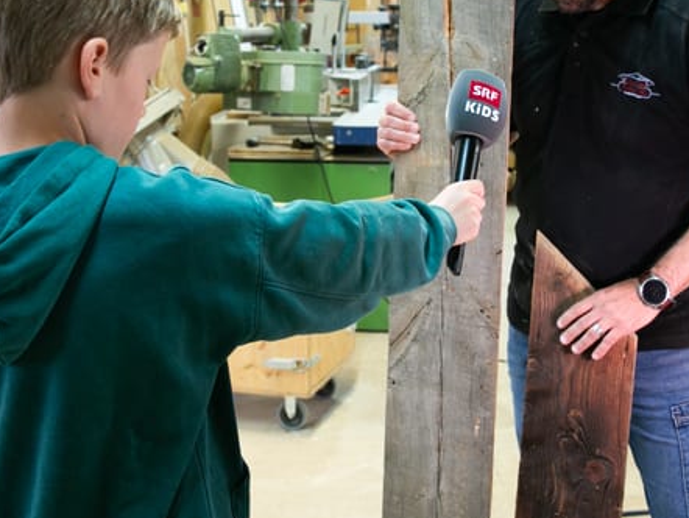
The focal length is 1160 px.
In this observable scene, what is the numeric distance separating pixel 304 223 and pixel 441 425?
765 mm

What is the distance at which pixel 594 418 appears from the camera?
1.87 metres

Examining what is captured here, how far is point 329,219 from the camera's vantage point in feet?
3.76

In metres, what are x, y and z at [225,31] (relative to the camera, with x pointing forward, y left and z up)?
(4.56, 0.46, 0.88)

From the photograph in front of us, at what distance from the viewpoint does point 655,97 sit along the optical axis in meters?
1.86

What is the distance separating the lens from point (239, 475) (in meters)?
1.32

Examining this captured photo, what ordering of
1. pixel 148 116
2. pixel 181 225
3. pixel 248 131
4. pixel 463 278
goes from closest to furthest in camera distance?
1. pixel 181 225
2. pixel 463 278
3. pixel 148 116
4. pixel 248 131

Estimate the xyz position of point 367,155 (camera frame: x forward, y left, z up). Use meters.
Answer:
(4.93, -0.10, 0.44)

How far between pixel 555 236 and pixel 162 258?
1.05m

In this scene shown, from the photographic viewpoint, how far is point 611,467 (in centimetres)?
187

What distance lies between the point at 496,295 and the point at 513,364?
1.28 ft

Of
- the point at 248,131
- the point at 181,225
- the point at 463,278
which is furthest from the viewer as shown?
the point at 248,131

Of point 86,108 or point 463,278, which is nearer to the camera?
point 86,108

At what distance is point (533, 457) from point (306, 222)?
92 cm

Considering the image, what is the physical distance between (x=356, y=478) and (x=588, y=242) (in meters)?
1.95

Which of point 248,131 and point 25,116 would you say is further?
point 248,131

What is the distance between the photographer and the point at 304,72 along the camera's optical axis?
4.64 meters

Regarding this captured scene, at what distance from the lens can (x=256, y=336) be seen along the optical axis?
1.14 m

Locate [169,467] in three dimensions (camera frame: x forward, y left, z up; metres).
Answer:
(1.15, 0.16, -0.20)

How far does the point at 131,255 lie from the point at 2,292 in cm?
11

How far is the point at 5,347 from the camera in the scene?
1.07m

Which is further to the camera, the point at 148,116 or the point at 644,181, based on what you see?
the point at 148,116

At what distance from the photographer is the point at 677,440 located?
1930mm
